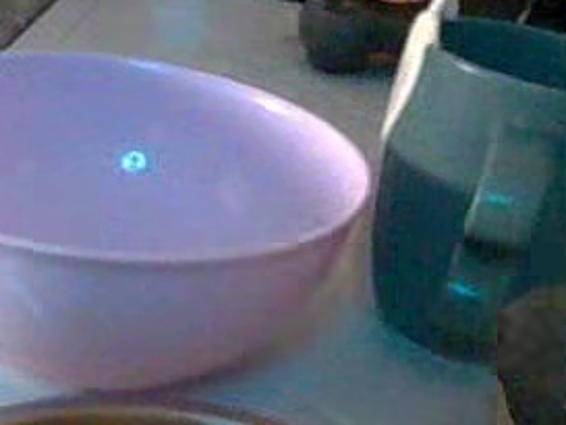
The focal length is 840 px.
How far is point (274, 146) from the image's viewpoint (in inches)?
10.62

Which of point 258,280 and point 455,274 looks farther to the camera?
point 455,274

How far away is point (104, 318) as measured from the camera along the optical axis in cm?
17.1

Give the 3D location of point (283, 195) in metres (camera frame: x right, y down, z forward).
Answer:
(-0.001, -0.005, 0.257)

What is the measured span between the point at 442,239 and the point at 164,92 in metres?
0.105

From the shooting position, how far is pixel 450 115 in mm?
235

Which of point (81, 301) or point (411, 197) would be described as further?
point (411, 197)

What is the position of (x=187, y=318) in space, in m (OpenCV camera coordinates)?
(-0.020, 0.022, 0.177)

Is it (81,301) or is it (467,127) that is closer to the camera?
(81,301)

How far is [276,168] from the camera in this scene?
265 mm

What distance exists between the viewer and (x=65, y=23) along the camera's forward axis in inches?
21.00

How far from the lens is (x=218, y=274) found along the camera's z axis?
6.82 inches

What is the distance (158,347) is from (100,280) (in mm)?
23

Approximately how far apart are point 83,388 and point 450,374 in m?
0.121

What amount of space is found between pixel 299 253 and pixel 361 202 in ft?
0.117

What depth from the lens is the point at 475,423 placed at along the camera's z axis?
24.3 cm

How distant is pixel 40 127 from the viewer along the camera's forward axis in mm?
264

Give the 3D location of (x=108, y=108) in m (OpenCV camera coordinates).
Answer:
(-0.058, -0.035, 0.278)

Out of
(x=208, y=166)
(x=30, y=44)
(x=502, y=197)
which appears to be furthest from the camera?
(x=30, y=44)

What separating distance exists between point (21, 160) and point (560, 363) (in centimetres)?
20.3

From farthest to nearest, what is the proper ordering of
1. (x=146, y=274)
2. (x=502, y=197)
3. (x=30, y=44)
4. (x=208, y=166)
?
(x=30, y=44)
(x=208, y=166)
(x=502, y=197)
(x=146, y=274)

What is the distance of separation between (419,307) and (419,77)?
67 millimetres

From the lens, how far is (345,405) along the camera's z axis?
0.782ft
